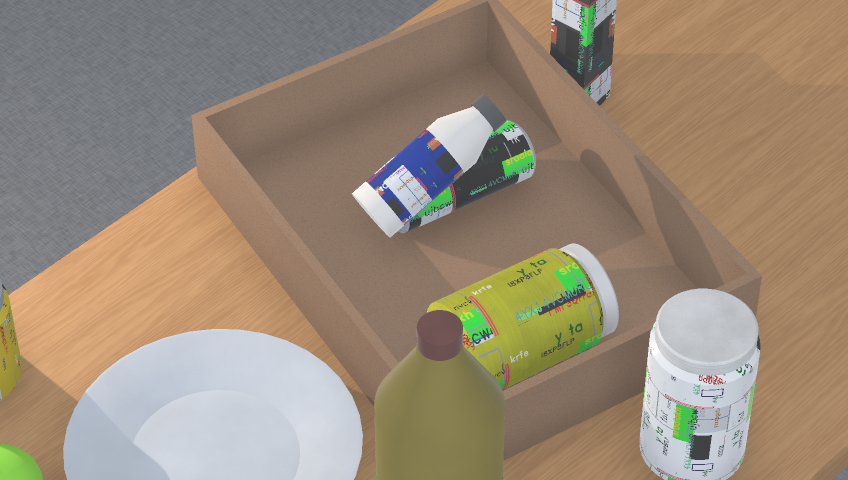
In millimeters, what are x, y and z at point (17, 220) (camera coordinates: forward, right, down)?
(2874, -488, -23)

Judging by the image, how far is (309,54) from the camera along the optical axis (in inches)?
121.00

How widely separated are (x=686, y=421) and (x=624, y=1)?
575mm

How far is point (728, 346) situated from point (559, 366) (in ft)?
0.48

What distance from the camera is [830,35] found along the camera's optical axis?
2200 millimetres

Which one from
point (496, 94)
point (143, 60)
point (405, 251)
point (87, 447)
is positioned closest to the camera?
point (87, 447)

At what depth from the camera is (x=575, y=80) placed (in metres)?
2.09

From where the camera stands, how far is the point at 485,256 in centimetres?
200.9

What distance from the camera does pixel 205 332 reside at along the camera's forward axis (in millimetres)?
1928

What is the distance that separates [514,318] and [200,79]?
4.155 feet

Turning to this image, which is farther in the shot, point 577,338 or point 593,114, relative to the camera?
point 593,114

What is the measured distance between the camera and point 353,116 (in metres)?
2.12

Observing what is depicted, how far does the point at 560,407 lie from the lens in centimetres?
186.0

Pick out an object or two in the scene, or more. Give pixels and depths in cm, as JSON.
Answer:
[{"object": "bottle", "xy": [428, 165], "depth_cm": 194.3}]

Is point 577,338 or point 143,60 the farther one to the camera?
point 143,60

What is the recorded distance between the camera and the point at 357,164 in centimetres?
208.4

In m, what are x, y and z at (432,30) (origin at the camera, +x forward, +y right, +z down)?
(2.107, 0.007, -0.184)

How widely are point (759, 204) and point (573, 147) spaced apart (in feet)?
0.55
